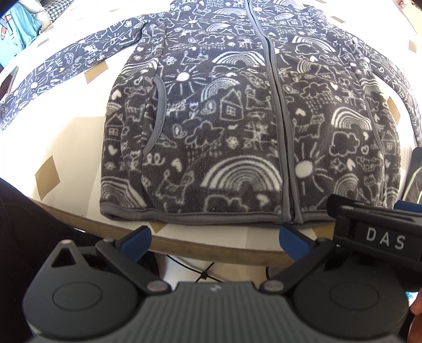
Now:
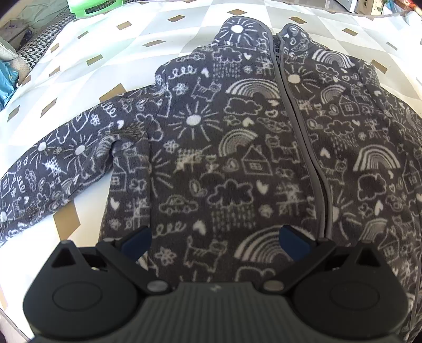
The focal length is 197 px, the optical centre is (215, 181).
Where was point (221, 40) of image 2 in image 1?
out of view
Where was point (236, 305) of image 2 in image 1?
on the gripper
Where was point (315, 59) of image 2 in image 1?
[275, 3]
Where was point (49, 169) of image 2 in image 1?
[87, 51]
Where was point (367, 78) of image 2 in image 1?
[316, 15]
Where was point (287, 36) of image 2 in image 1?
out of view
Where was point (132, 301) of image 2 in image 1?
on the gripper
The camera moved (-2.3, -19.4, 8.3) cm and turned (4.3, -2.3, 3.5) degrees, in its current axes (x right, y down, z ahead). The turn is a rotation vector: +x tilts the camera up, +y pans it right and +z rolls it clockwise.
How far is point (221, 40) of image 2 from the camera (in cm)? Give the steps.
Match in image 1: out of view, so can't triangulate
Depth ≈ 21.7 cm
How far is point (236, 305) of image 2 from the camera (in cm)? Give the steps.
Match in image 1: it moves with the camera, so can't triangulate
Depth ≈ 4.9 cm
